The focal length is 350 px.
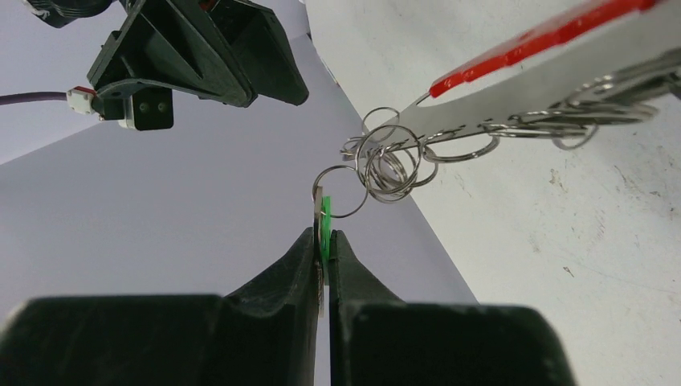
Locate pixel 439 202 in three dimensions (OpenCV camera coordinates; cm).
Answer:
(15.6, 0.7, 53.6)

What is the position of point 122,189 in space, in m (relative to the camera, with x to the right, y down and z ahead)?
(-0.461, -0.017, 0.735)

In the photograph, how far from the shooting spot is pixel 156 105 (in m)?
0.31

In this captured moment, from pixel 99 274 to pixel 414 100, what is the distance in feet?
2.17

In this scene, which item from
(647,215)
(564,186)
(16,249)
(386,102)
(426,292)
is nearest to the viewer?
(647,215)

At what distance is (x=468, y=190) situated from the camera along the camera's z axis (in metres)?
0.42

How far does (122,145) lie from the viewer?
778 mm

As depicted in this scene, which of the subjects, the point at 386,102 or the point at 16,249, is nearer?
the point at 386,102

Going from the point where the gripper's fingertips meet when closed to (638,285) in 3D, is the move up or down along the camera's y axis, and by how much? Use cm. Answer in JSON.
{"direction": "down", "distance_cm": 4.7}

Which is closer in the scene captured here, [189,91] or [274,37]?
[189,91]

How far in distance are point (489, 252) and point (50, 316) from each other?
0.48 m

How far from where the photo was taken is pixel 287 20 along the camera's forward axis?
2.735 feet

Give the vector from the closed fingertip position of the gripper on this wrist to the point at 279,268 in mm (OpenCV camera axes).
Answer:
(-12, 3, -51)

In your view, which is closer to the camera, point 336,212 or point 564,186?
point 564,186

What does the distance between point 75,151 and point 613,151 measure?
0.95 metres

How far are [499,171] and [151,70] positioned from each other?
1.023ft

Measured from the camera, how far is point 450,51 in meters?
0.33

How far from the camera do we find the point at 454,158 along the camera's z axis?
41.8 centimetres

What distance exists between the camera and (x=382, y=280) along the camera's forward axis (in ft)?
2.12

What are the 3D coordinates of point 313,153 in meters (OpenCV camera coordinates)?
(-0.054, -0.094, 0.753)

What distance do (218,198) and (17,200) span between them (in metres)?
0.43

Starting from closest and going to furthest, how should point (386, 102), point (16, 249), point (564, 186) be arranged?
point (564, 186) → point (386, 102) → point (16, 249)

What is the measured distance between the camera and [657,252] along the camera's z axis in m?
0.22

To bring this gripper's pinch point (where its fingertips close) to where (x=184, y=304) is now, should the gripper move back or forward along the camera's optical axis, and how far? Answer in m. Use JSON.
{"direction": "back", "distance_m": 0.116}

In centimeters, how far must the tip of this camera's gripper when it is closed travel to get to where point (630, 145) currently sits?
19.2

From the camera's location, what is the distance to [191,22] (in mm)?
201

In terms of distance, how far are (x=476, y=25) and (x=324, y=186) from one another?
1.583 feet
